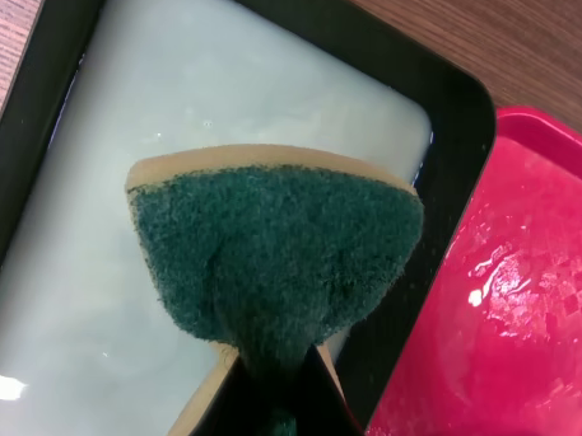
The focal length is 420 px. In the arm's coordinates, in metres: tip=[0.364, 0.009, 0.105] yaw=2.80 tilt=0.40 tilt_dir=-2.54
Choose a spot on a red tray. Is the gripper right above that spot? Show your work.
Red tray: pixel (550, 329)
Where the gripper would land: (222, 257)
Gap right in the image ≈ 0.212 m
Gap up in the image ≈ -0.058 m
Image right, in the arm's axes = (cos(yaw), sin(yaw)) = (cos(2.80), sin(2.80)) = (-0.942, 0.335)
Image up, in the arm's axes = (-sin(yaw), cos(yaw)) = (-0.335, -0.942)
Move = gap right · image right + gap up · image up = 0.212 · (-0.942, 0.335) + (-0.058) · (-0.335, -0.942) = (-0.180, 0.126) m
Goal = tip + move = (0.364, 0.009) + (-0.180, 0.126) = (0.184, 0.135) m
Distance to move = √((-0.180)² + 0.126²) = 0.220 m
Lined up (within 0.02 m)? 0.220 ≥ 0.02, so no
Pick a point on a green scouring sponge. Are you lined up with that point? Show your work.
Green scouring sponge: pixel (278, 226)
Where the gripper would land: (222, 257)
Gap right in the image ≈ -0.004 m
Gap up in the image ≈ 0.036 m
Image right, in the arm's axes = (cos(yaw), sin(yaw)) = (cos(2.80), sin(2.80)) = (-0.942, 0.335)
Image up, in the arm's axes = (-sin(yaw), cos(yaw)) = (-0.335, -0.942)
Move = gap right · image right + gap up · image up = -0.004 · (-0.942, 0.335) + 0.036 · (-0.335, -0.942) = (-0.008, -0.035) m
Goal = tip + move = (0.364, 0.009) + (-0.008, -0.035) = (0.356, -0.026) m
Distance to move = √((-0.008)² + (-0.035)²) = 0.036 m
Lined up (within 0.02 m)? 0.036 ≥ 0.02, so no
